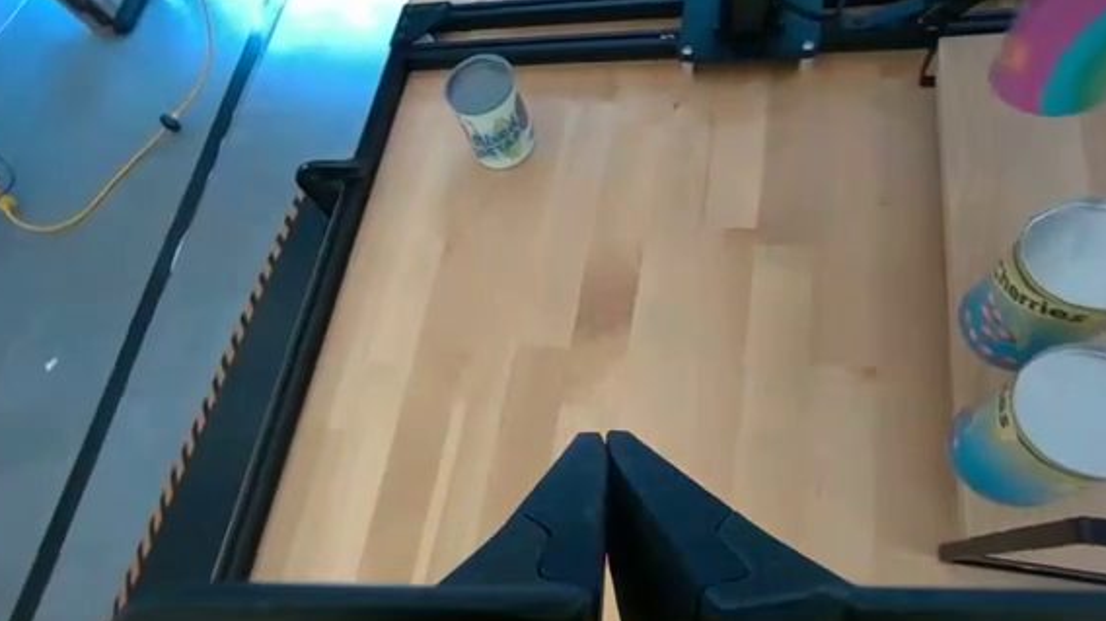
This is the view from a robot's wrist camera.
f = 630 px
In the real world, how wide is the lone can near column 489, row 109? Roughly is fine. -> 6 centimeters.
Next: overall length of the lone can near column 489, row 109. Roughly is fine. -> 11 centimeters.
